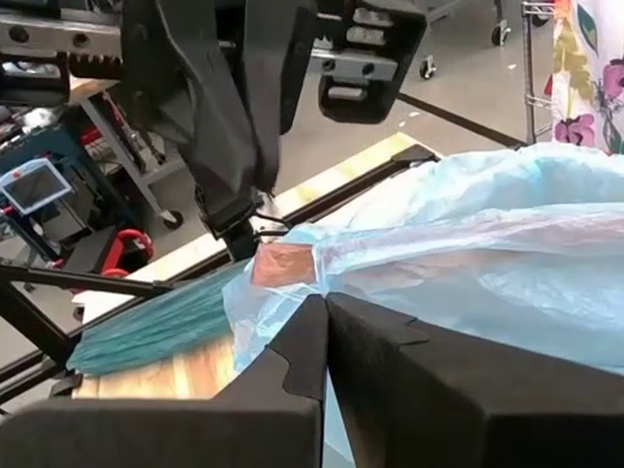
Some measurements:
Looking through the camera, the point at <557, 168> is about 24.6 centimetres away.
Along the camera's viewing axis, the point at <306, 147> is 290.8 centimetres out.
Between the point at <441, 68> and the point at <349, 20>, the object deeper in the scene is the point at <441, 68>.
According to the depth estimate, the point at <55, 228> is 249.5 centimetres from the camera.
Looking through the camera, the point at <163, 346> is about 63.5 centimetres away.
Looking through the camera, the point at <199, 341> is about 63.7 centimetres away.
